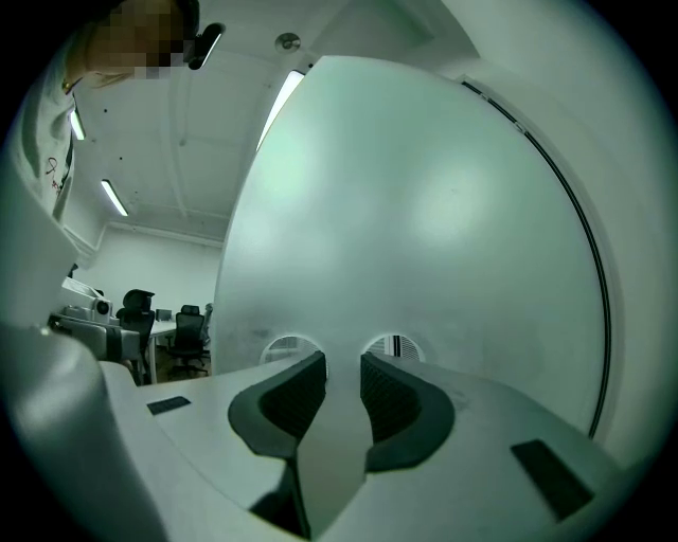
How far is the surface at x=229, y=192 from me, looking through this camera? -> 8.8ft
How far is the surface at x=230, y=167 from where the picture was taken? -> 7.3ft
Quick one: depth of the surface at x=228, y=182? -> 8.1ft
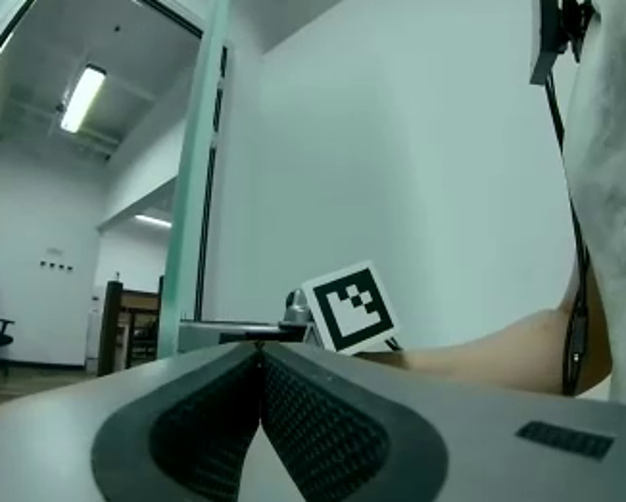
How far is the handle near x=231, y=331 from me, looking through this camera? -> 0.7ft
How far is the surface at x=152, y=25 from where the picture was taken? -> 6.2ft
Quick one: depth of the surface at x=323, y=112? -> 3.5ft
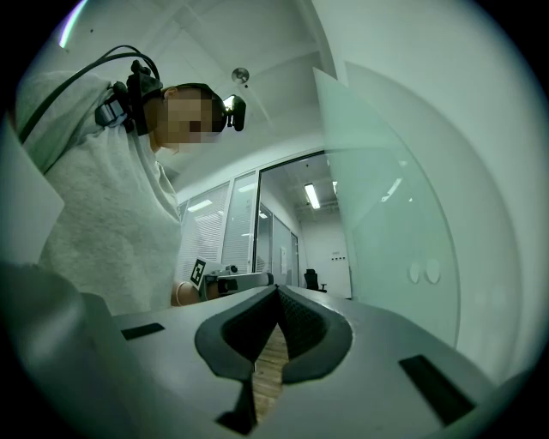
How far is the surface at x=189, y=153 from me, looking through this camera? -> 8.4ft
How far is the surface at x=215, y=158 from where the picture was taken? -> 7.3ft
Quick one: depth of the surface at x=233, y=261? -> 4.2ft
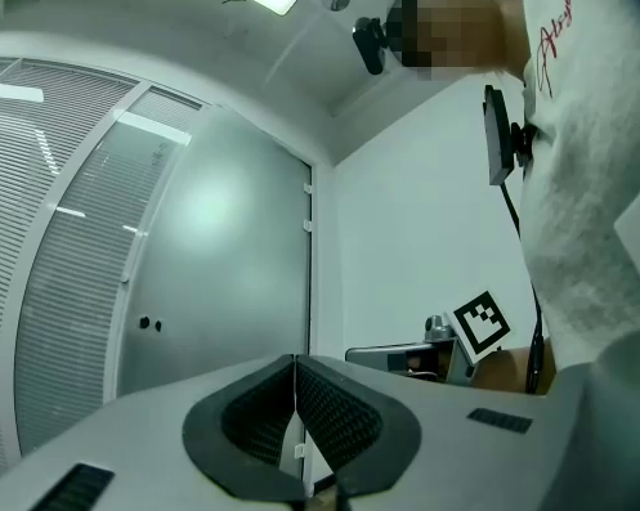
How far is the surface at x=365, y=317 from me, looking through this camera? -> 3.5ft
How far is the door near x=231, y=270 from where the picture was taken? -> 2.6ft
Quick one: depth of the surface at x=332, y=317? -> 3.7ft
